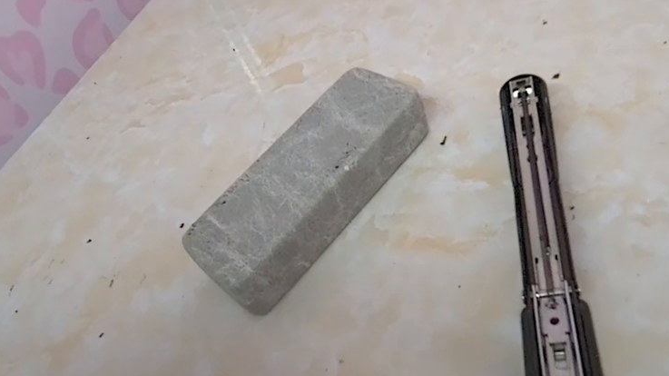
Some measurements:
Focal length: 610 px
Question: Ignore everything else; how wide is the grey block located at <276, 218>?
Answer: Approximately 0.068 metres

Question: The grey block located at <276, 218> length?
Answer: Approximately 0.158 metres

